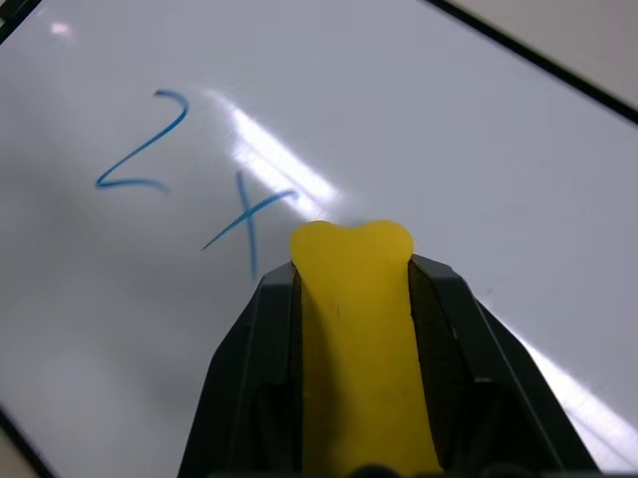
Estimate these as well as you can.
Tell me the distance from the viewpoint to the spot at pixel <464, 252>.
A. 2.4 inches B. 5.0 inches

B.

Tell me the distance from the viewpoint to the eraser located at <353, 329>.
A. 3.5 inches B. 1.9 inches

A.

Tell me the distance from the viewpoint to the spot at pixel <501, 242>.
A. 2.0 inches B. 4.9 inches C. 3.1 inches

B.

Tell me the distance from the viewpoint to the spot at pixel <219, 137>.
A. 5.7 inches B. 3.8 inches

A.

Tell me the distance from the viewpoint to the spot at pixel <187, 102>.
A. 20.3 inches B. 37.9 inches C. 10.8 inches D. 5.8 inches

D.

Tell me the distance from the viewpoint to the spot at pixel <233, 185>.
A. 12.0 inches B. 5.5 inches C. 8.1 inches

B.

